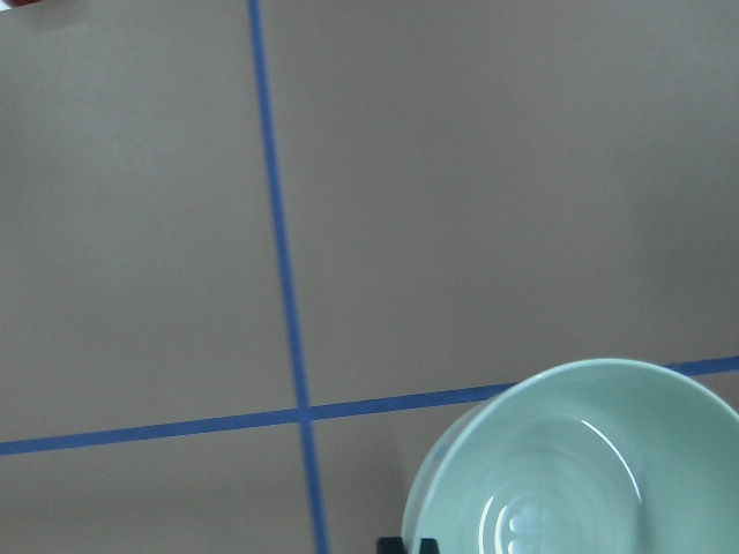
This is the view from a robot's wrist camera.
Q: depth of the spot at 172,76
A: about 18.0 in
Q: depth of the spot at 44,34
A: about 19.1 in
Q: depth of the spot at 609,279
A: about 14.8 in
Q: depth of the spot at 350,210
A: about 16.3 in
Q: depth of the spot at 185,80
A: about 17.9 in
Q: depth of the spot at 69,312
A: about 17.5 in
